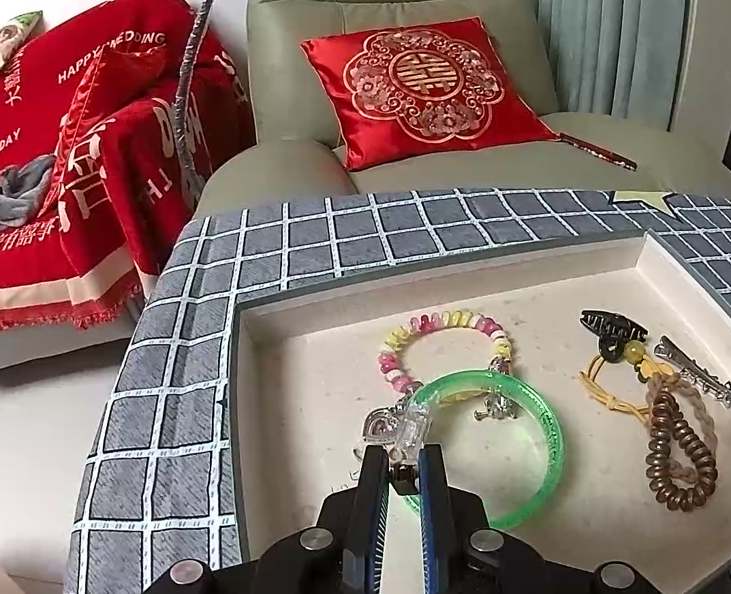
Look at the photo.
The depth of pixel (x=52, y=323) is 0.80 meters.
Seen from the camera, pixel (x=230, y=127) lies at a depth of 1.15 meters.
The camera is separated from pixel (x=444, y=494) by 0.09 meters.
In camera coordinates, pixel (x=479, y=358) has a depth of 0.22 meters.
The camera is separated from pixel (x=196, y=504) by 0.18 meters.
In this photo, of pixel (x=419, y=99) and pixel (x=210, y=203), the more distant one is pixel (x=419, y=99).
